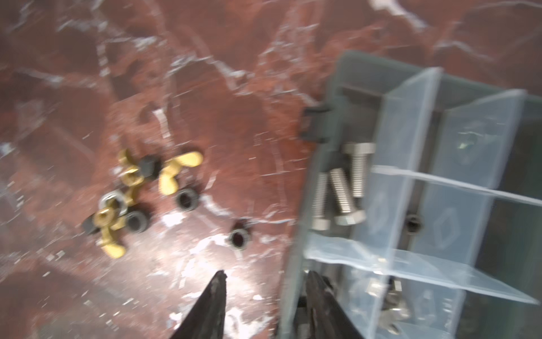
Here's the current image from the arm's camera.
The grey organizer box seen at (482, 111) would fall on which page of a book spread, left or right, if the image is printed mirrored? left
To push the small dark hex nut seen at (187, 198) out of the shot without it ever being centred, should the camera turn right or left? right
